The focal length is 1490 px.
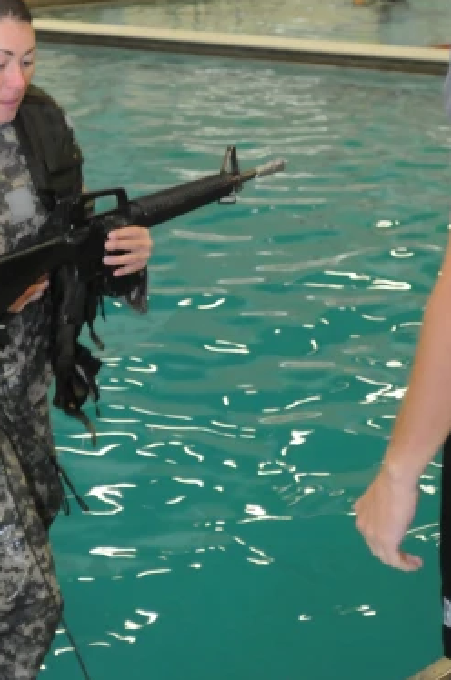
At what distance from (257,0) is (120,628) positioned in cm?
1886

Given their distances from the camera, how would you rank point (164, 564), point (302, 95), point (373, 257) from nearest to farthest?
point (164, 564)
point (373, 257)
point (302, 95)

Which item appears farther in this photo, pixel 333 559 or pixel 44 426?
pixel 333 559

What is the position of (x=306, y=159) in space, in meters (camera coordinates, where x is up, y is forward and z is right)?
(1.31, 10.69, 0.58)

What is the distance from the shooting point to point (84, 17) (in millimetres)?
20435

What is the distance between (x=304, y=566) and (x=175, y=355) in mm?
1965

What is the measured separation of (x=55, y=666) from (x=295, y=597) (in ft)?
2.77

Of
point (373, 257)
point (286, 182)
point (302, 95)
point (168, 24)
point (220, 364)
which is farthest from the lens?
point (168, 24)

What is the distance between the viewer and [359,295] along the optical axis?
24.5 ft

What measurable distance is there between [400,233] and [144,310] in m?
5.34

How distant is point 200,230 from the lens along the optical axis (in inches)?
345

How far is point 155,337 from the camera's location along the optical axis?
6.93 metres

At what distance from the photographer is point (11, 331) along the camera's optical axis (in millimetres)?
3229

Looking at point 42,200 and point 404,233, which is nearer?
point 42,200

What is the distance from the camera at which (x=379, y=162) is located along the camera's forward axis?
10571 mm

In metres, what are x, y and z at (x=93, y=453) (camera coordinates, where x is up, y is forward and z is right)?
(-0.44, 5.73, -0.51)

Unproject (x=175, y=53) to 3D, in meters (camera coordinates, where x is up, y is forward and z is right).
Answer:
(3.12, 16.01, -0.54)

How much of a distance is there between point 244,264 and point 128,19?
12803mm

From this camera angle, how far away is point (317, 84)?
14.2m

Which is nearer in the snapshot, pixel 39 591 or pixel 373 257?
pixel 39 591

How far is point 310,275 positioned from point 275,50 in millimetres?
7915

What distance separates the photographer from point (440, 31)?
1806 cm

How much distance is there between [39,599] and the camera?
3198mm
